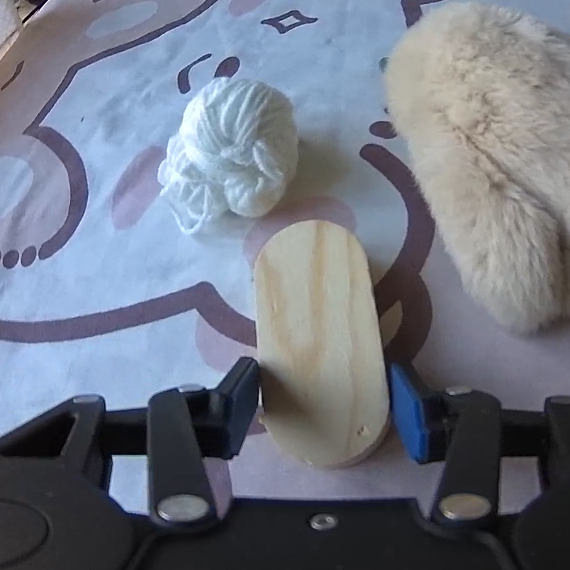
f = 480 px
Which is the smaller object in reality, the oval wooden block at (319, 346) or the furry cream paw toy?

oval wooden block

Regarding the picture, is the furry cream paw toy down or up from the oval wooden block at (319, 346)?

up

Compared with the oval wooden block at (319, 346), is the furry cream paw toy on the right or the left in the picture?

right

